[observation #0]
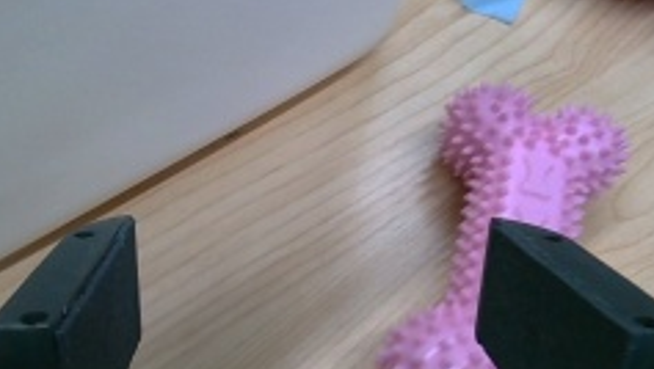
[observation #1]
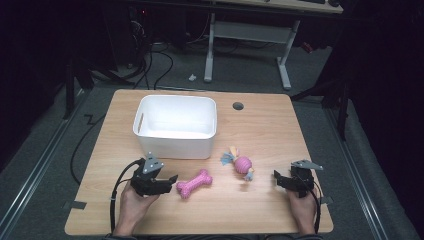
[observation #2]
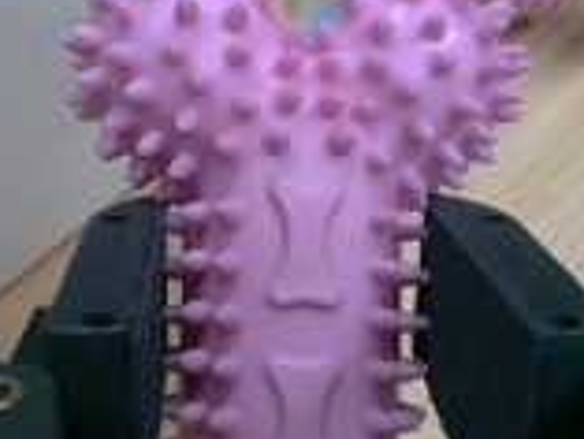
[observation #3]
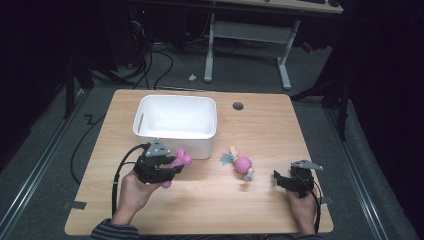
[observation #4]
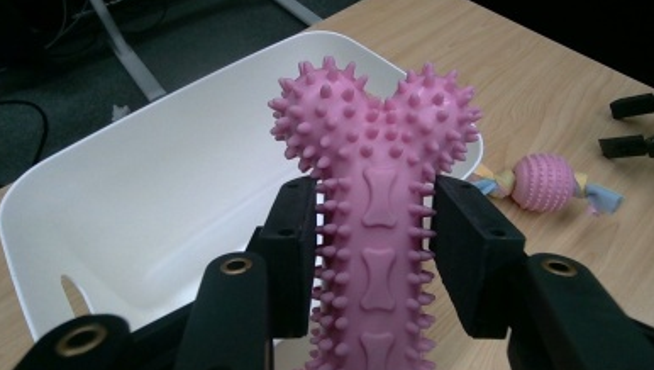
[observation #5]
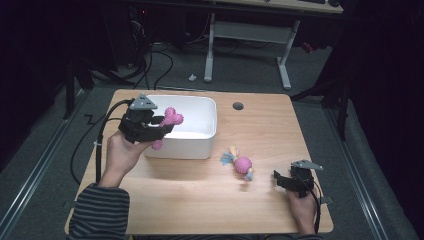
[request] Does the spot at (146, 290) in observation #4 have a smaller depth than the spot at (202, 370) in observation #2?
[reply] no
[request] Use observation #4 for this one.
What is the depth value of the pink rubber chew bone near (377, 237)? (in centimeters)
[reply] 8.3
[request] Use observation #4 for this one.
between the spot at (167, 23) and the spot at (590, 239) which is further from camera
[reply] spot at (167, 23)
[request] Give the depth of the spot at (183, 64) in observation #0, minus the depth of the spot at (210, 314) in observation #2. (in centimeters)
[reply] 8.0
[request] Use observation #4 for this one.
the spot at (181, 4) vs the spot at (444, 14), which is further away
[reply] spot at (181, 4)
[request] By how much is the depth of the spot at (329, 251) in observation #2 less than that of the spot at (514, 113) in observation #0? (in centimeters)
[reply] 11.2
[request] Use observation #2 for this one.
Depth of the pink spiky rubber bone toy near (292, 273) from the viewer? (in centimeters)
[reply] 8.4
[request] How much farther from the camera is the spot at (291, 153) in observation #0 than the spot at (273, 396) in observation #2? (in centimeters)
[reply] 13.6
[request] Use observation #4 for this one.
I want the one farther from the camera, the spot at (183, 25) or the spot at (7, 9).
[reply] spot at (183, 25)
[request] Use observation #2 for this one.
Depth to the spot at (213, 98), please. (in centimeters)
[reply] 8.7
